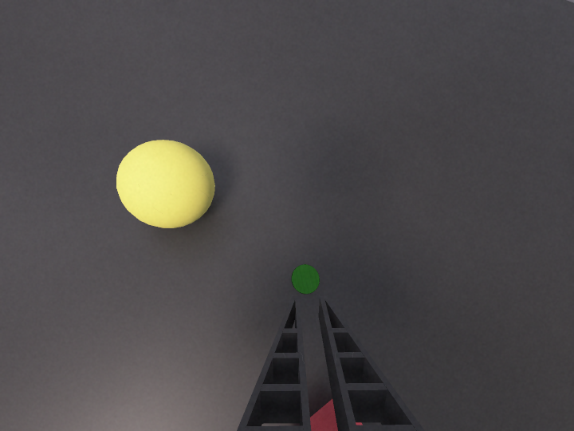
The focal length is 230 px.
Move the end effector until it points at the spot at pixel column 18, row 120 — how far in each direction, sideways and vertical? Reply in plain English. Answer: 0.219 m to the left and 0.091 m up, then it's aligned.
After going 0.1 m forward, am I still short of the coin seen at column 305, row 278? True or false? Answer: False
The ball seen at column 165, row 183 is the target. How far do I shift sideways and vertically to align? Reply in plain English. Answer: 0.077 m to the left and 0.057 m up, then it's aligned.
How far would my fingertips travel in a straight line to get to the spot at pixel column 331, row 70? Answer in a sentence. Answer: Distance is 0.270 m.
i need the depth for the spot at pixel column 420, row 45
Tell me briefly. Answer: 0.329 m.
